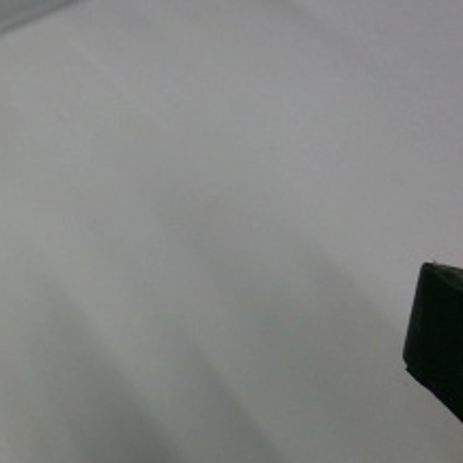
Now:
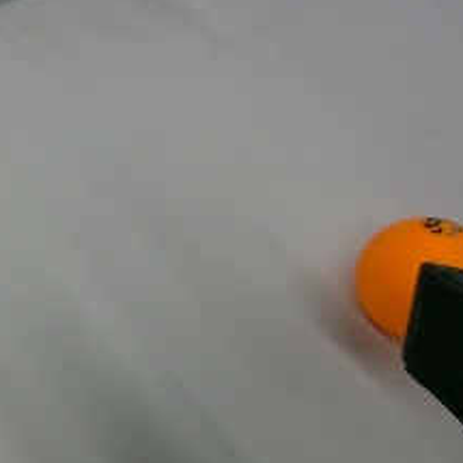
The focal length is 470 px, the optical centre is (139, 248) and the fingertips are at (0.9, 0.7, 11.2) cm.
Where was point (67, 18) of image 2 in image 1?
[167, 11]
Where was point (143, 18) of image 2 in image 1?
[249, 14]
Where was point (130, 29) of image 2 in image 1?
[236, 26]
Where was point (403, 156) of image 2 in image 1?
out of view
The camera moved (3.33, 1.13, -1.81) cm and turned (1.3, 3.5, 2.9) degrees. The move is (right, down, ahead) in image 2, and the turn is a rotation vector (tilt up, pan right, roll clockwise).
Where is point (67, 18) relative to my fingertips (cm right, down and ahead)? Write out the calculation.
Same point in image 1: (167, 11)
Lens distortion: small
Corrected for the turn = (167, 11) rotated by (-1.3, -3.5, -2.9) degrees = (127, 24)
Disparity in x = 127 - 67 = 60 px
Pixels from centre = 127 - 139 = -12 px
Depth = (focal length * move right - pixels from centre * move ahead) / disparity = (470 * 3.33 - (-12) * (-1.81)) / 60 = (1565.1 - 21.72) / 60 = 1543.38 / 60 = 25.7 cm
Right of the camera: about -3.9 cm
Down from the camera: about -12.8 cm
From the fingertips = (right, down, depth) - fingertips = (-3.9, -12.8, 25.7) - (0.9, 0.7, 11.2) = (-4.8, -13.5, 14.5) cm
Would the fingertips close on that exact spot? no
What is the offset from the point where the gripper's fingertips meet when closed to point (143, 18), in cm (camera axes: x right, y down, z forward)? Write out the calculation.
Same point in image 1: (249, 14)
Lens distortion: small
Corrected for the turn = (249, 14) rotated by (-1.3, -3.5, -2.9) degrees = (207, 25)
Disparity in x = 207 - 143 = 64 px
Pixels from centre = 207 - 139 = 68 px
Depth = (focal length * move right - pixels from centre * move ahead) / disparity = (470 * 3.33 - 68 * (-1.81)) / 64 = (1565.1 - (-123.08)) / 64 = 1688.18 / 64 = 26.4 cm
Right of the camera: about 0.2 cm
Down from the camera: about -13.1 cm
From the fingertips = (right, down, depth) - fingertips = (0.2, -13.1, 26.4) - (0.9, 0.7, 11.2) = (-0.7, -13.8, 15.2) cm
Would the fingertips close on that exact spot? no
